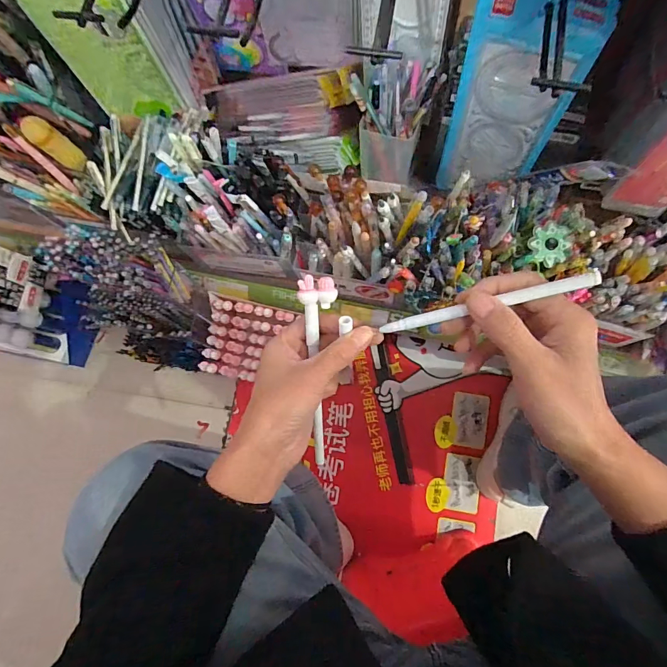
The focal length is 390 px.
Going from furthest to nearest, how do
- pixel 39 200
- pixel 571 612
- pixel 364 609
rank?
pixel 39 200
pixel 364 609
pixel 571 612

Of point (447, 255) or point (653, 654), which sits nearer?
point (653, 654)

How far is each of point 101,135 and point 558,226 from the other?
60.0cm

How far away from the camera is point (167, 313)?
23.82 inches

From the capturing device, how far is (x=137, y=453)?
353 millimetres

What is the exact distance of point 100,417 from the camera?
829 millimetres

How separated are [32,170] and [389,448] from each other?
702 millimetres

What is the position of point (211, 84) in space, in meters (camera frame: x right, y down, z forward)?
(-0.183, -0.379, 0.642)

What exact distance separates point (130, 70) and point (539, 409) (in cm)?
60.7

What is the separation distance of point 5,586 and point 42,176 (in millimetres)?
833

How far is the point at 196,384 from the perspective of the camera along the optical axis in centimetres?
80.2

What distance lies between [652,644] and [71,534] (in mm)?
441

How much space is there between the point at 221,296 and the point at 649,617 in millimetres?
630

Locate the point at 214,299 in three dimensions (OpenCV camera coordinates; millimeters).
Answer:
(-190, -52, 658)

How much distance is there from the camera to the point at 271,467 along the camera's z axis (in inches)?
10.88

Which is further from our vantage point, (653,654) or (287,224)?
(287,224)

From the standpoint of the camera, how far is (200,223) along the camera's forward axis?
537mm

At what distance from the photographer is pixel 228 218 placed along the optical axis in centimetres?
54.9

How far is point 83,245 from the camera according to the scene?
1.725 ft

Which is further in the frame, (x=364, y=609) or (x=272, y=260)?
(x=272, y=260)

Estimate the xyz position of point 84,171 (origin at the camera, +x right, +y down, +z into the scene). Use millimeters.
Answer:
(-335, -217, 573)

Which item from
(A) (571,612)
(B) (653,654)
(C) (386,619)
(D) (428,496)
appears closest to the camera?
(B) (653,654)

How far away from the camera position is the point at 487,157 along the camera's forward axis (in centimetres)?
51.6
